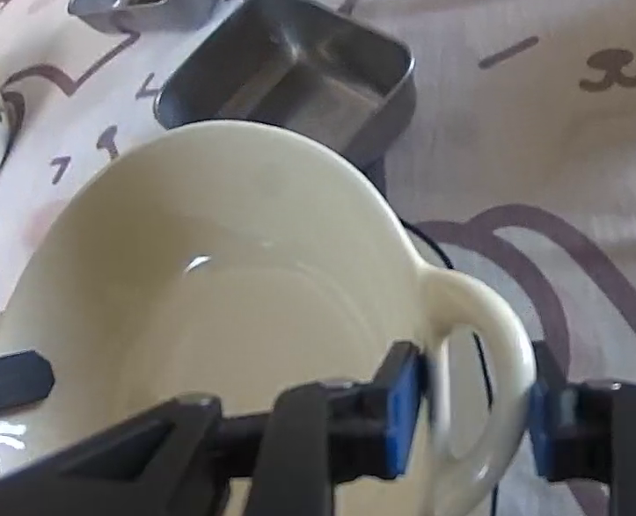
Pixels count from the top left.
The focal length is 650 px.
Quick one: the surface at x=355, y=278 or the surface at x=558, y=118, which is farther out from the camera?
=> the surface at x=558, y=118
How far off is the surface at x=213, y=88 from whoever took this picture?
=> ~0.384 m
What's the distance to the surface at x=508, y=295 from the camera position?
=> ~0.281 m
